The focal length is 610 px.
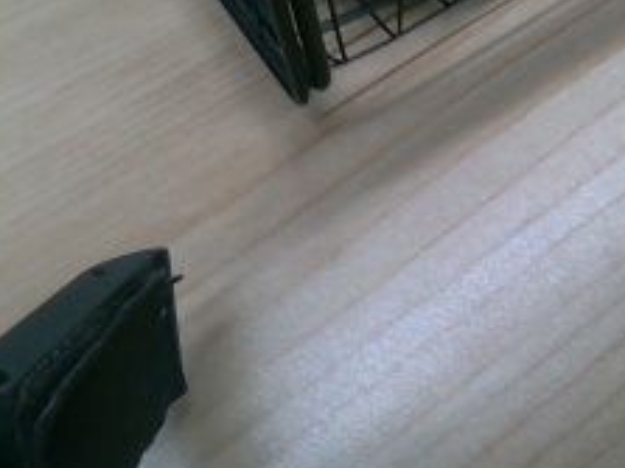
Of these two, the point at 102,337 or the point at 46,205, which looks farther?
the point at 46,205

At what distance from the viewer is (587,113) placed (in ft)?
0.373

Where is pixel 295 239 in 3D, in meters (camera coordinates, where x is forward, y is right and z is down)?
(0.115, -0.003, 0.001)

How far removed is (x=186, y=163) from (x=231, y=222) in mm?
17

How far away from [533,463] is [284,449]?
4.0cm

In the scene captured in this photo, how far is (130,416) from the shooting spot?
3.06 inches

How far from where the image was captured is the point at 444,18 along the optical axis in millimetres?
128

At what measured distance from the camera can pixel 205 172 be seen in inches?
4.86

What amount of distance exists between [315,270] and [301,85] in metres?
0.033

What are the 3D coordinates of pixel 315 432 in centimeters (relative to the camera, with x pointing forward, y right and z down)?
(10.1, 0.1, 3.3)

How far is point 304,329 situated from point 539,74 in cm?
6.9

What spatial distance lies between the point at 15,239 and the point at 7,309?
0.046ft

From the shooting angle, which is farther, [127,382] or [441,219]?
[441,219]

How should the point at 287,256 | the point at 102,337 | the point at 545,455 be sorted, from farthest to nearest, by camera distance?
the point at 287,256, the point at 545,455, the point at 102,337

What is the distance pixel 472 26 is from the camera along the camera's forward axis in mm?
126

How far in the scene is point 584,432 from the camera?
9.3 cm

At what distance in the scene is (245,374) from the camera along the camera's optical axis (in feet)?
0.350

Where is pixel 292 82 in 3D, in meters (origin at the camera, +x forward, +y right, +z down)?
(0.109, -0.003, -0.027)

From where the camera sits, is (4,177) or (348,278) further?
(4,177)

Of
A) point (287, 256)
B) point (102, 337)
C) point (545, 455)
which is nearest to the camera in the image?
point (102, 337)

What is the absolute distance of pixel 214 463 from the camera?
0.335 ft

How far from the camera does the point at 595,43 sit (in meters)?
0.119

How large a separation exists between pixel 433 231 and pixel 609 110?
0.043 metres
